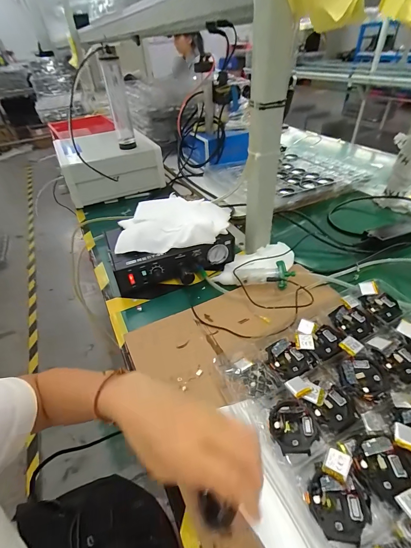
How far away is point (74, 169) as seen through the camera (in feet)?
2.377

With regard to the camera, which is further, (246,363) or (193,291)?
(193,291)

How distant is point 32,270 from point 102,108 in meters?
1.210

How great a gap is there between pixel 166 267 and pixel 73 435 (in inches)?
35.37

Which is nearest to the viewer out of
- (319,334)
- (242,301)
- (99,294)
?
(319,334)

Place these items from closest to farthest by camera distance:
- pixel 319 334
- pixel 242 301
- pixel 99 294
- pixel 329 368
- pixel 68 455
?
pixel 329 368, pixel 319 334, pixel 242 301, pixel 68 455, pixel 99 294

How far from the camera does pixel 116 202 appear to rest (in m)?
0.850

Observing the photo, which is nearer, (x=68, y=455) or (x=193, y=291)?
(x=193, y=291)

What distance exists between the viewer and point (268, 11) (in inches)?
13.49

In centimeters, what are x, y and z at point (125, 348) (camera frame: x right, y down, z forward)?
(-12.5, 11.7, 44.0)

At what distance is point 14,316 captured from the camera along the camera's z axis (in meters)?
1.536

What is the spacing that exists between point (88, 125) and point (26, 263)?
42.54 inches

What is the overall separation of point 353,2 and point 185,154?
811mm

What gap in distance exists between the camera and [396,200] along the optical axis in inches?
28.44

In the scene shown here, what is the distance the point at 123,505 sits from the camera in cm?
37.8

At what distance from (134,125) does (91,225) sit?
0.586 m

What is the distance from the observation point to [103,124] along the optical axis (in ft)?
4.612

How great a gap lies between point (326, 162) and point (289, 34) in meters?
0.620

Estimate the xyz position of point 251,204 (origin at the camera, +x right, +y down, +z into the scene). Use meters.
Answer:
(0.089, -0.133, 0.536)

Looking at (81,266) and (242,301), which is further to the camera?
(81,266)

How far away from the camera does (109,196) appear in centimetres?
82.6

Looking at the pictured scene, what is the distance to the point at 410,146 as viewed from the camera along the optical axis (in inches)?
25.72

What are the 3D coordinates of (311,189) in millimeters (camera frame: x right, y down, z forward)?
(278, -222, 733)
